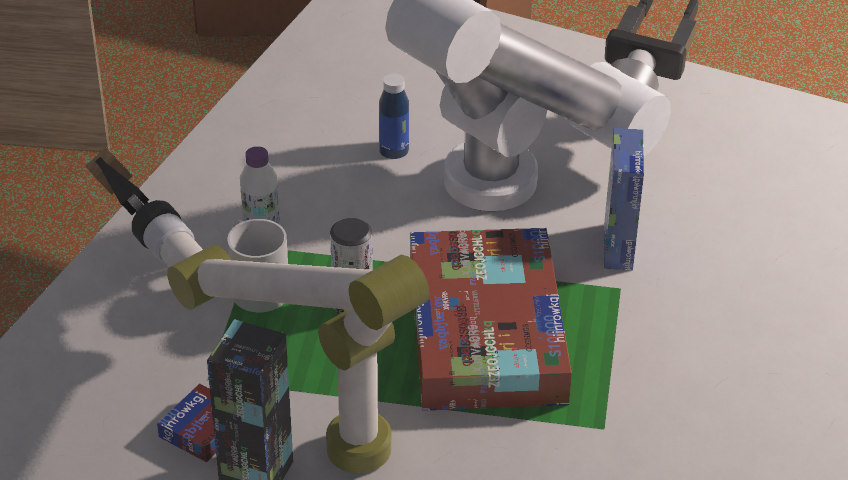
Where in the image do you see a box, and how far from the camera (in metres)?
(623, 198), 2.345 metres

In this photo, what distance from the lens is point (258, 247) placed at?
2380 mm

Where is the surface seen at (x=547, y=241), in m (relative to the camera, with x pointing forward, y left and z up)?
(2.382, -0.163, -0.002)

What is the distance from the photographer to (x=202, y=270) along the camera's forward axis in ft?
7.211

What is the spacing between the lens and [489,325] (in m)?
2.261

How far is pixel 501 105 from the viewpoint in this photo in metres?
2.409

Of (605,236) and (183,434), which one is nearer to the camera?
(183,434)

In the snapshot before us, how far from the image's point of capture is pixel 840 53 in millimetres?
3866

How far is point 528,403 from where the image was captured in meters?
2.230

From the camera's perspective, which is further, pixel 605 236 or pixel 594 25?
pixel 594 25

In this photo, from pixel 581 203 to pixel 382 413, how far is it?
0.488 metres

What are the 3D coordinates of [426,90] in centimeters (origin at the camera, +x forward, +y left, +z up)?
(272.7, -0.4, 22.6)

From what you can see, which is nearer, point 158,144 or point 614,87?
point 614,87

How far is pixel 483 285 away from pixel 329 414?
0.266m

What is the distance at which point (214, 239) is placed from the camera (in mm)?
2466

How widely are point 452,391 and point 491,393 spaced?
0.159 feet

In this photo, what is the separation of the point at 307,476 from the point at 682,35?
35.28 inches

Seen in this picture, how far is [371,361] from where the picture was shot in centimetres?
205.6
